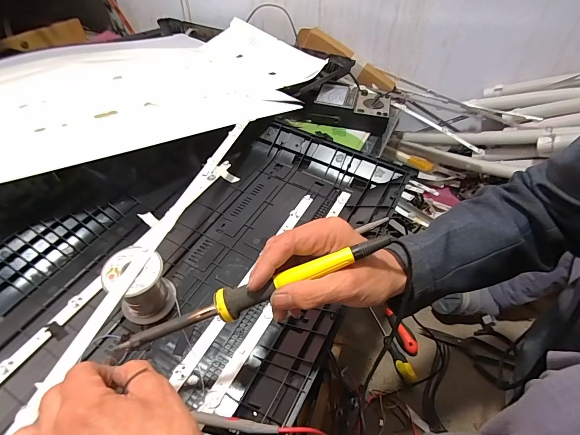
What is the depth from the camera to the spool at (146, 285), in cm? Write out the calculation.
Edges: (116, 253), (165, 317)
True span across the line of sight ≈ 9.2 cm
Apparent span = √((165 - 116)² + (317 - 253)²) = 81 px
Focal length ≈ 340 px
Distance from the camera = focal length · true span / apparent span = 340 · 9.2 / 81 = 38.6 cm
